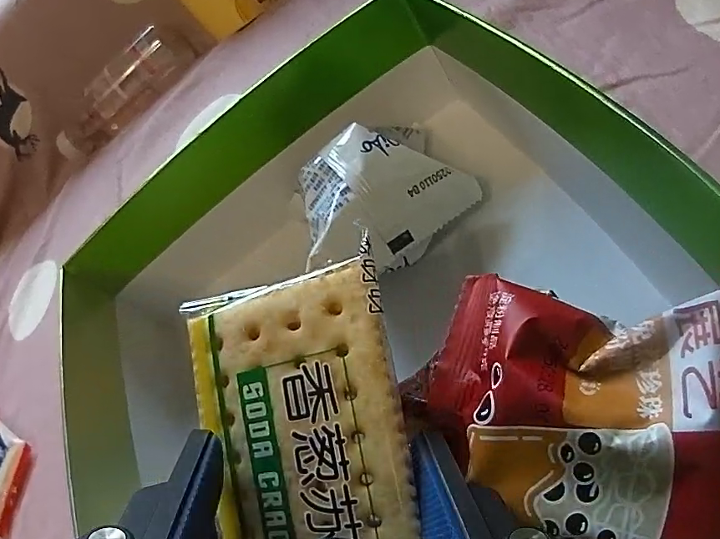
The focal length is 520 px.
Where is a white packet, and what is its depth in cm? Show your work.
Position in the image: (385, 198)
Edge pixels: (322, 149), (422, 255)
Size in the image = sqrt((422 - 322)^2 + (255 - 149)^2) = 146 px
Actual size: about 5.6 cm
Distance from the camera = focal length * actual size / size in the image = 520 * 5.6 / 146 = 19.9 cm
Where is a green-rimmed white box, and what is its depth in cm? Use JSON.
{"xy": [565, 82], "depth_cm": 12.2}
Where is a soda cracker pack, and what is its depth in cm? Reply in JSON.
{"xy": [318, 407], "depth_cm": 11.9}
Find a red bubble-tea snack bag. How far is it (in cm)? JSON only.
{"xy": [610, 407], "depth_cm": 9.1}
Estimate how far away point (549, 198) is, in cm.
18.8
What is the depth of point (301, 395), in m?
0.121
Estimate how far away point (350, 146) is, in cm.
18.8
